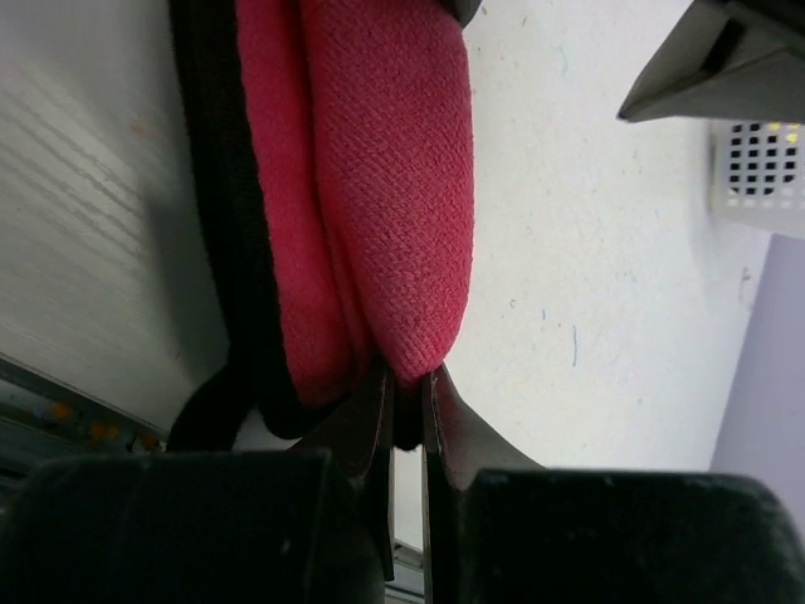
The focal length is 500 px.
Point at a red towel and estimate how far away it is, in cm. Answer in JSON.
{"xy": [356, 84], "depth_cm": 11.3}
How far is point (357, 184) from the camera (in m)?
0.117
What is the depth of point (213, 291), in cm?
12.9
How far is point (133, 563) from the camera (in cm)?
3.0
